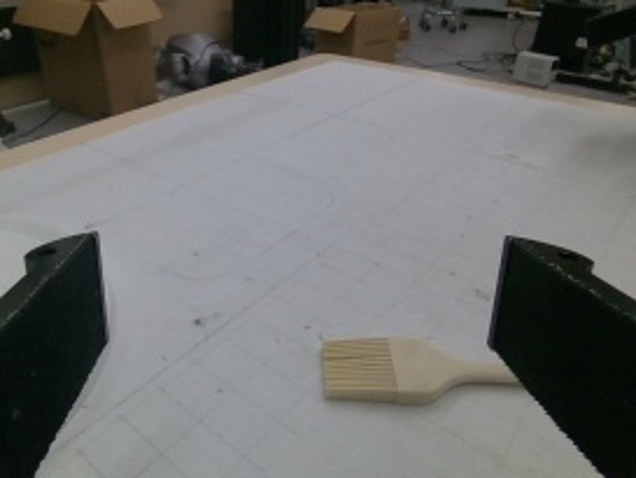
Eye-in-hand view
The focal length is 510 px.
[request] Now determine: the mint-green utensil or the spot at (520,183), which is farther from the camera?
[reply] Mint-green utensil not visible
